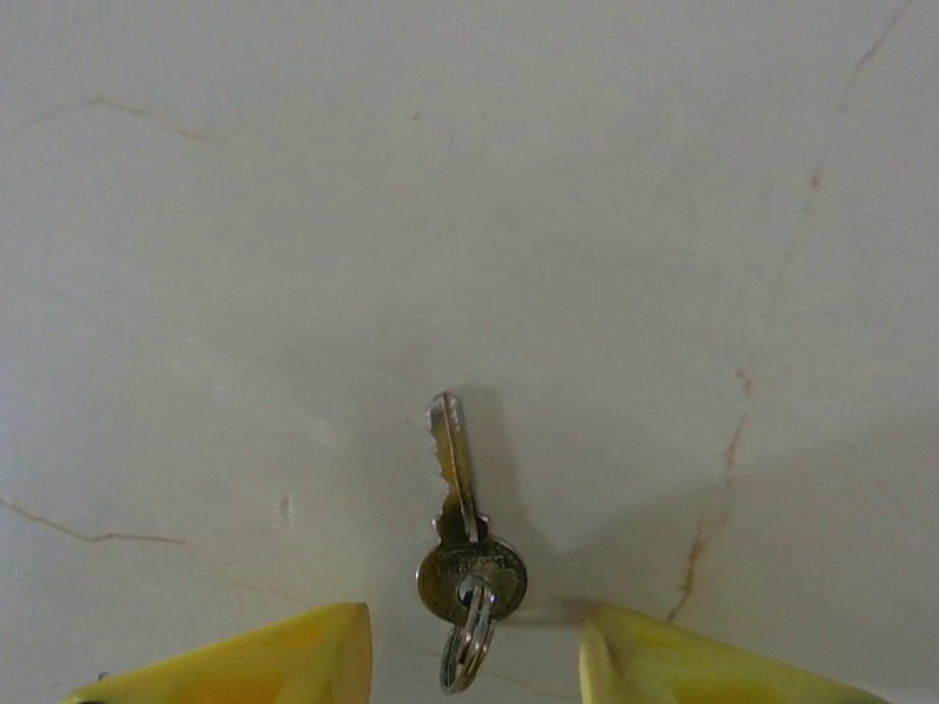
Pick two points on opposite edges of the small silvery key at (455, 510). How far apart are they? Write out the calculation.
True size ≈ 3.6 cm
Opposite edges: (431, 405), (488, 648)
Size in pixels = sqrt((488 - 431)^2 + (648 - 405)^2) = 250 px
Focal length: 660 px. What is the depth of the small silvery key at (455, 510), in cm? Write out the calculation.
Distance = focal length * true size / size in pixels = 660 * 3.6 / 250 = 9.5 cm
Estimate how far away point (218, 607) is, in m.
0.105
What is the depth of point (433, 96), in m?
0.081
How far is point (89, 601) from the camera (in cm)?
11.0
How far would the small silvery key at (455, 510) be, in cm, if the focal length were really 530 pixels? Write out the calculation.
Distance = focal length * true size / size in pixels = 530 * 3.6 / 250 = 7.6 cm
